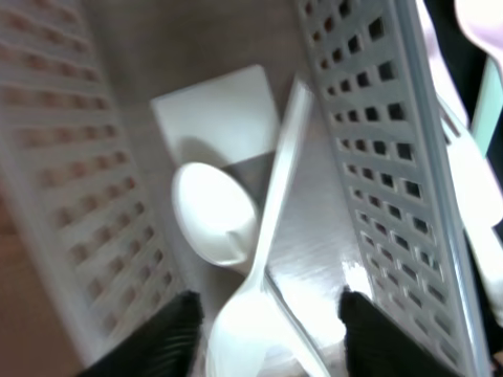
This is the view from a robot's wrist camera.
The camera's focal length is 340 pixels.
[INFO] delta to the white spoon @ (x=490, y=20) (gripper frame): 10.5 cm right; 7.4 cm up; 10.6 cm forward
